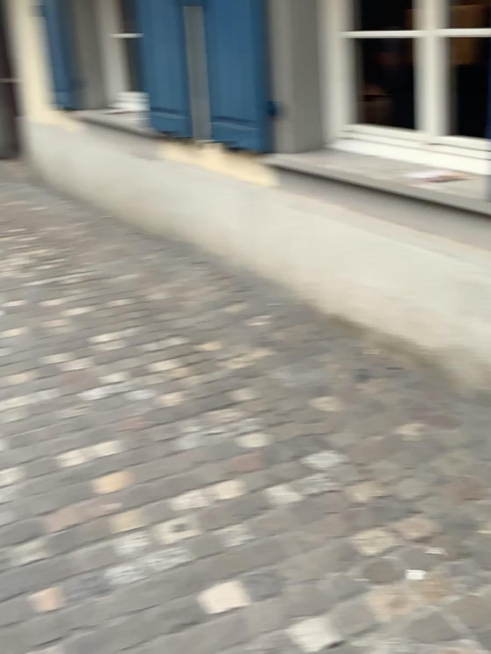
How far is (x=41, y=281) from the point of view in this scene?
174 inches

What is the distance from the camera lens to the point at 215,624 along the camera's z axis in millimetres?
1966

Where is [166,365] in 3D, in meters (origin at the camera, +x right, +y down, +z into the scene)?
(-0.30, 0.14, 3.27)

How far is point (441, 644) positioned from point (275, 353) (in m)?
1.56

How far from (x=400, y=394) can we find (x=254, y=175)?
1.26 metres

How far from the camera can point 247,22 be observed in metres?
3.48

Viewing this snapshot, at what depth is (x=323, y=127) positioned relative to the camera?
3.51 m

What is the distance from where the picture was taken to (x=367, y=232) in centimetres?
305

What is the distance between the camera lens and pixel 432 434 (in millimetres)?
2631

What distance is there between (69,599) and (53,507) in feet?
1.33

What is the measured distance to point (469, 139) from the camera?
9.56 ft

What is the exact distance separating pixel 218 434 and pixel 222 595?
764 mm

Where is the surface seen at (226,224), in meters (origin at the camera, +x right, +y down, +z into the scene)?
(-0.09, -0.48, 4.05)

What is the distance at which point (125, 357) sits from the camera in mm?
3382

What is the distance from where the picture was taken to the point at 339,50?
3425mm

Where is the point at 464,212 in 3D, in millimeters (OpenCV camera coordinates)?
(679, -354, 2623)

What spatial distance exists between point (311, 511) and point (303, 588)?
0.31 meters
